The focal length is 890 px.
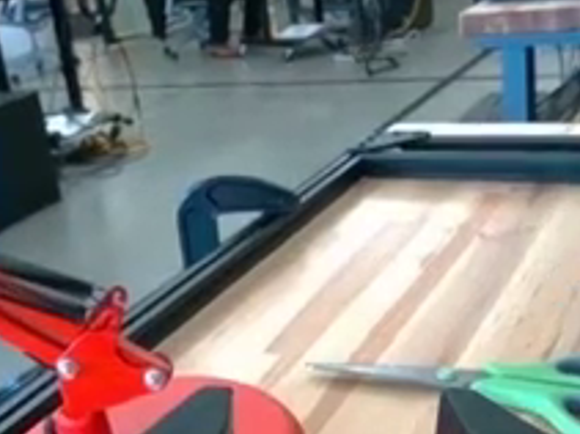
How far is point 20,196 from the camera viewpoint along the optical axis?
4182 millimetres

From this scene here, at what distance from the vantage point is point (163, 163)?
15.561ft

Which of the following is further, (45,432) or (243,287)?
(243,287)

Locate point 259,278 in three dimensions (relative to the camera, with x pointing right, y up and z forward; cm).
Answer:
(-2.3, -4.7, 66.0)

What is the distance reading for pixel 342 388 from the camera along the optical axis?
49.3 cm

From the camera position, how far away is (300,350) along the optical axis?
21.42 inches

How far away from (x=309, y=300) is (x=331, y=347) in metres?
0.07

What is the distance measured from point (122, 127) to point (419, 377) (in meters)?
4.77

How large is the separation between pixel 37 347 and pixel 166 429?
0.31 meters

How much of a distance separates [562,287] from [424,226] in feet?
0.52

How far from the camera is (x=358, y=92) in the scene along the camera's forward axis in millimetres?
5406

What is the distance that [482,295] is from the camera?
0.58 m

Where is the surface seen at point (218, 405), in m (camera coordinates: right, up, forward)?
(-0.008, -0.021, 0.099)

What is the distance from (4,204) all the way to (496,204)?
3669 millimetres

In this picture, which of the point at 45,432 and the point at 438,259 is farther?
the point at 438,259

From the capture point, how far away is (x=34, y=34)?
5457 millimetres

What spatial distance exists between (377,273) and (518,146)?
28.1 centimetres

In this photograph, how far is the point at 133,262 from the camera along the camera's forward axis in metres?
3.46

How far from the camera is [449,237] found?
0.69m

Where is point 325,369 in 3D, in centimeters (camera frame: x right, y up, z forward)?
(2.0, -8.8, 50.9)
